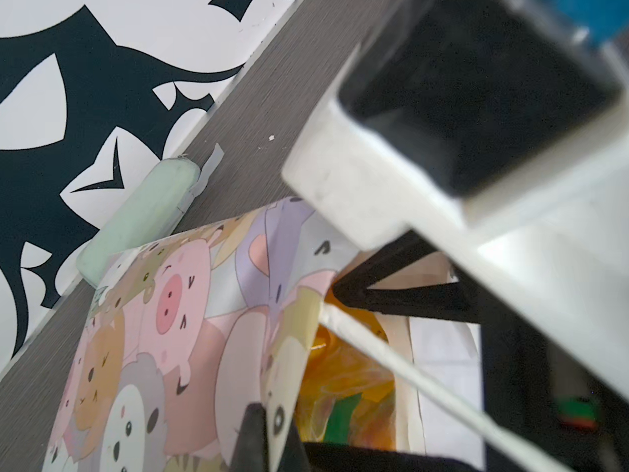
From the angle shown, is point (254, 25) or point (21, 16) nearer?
point (21, 16)

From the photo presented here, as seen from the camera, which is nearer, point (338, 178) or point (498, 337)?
point (338, 178)

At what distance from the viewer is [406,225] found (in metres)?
0.07

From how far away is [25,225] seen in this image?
0.34 metres

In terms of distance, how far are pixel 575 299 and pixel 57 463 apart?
9.99 inches

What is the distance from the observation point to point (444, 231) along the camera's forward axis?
0.215 ft

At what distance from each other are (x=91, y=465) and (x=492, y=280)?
0.20 metres

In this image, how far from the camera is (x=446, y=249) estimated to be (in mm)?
68

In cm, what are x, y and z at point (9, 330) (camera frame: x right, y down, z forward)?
(-39.1, 11.3, 37.5)

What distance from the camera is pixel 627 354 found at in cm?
7.5

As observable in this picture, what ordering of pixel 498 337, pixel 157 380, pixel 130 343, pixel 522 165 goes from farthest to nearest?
pixel 130 343
pixel 157 380
pixel 498 337
pixel 522 165

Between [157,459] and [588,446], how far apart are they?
135mm

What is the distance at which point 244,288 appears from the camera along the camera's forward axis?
13.2 cm

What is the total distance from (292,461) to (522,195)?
0.06 metres

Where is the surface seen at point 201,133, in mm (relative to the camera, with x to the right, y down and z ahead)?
(-159, -134, 447)

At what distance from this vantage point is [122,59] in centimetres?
36.2

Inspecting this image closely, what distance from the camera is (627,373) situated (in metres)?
0.07
